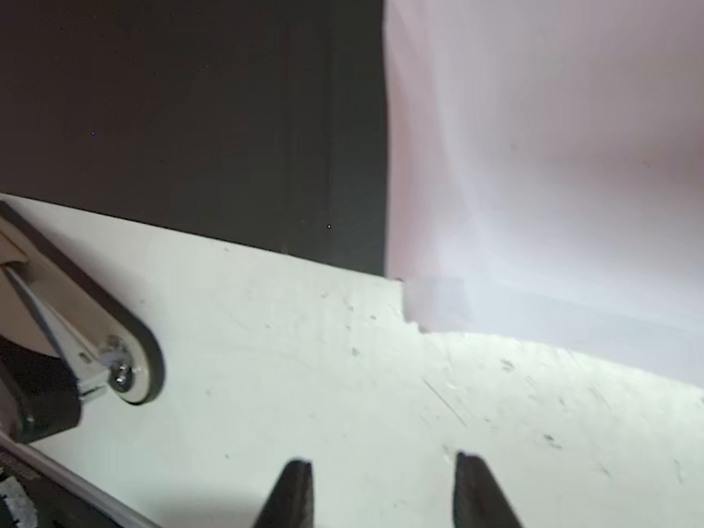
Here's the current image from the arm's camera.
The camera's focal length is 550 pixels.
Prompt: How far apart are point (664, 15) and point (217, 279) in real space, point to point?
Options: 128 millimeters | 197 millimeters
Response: 197 millimeters

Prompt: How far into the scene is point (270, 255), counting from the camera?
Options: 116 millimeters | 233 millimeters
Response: 233 millimeters

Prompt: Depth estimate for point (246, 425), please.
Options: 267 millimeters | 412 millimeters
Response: 267 millimeters

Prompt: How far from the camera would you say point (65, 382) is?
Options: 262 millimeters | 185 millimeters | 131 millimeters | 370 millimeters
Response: 262 millimeters

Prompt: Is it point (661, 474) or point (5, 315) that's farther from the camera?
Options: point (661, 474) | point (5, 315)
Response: point (5, 315)

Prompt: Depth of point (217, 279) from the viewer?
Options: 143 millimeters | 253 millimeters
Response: 253 millimeters

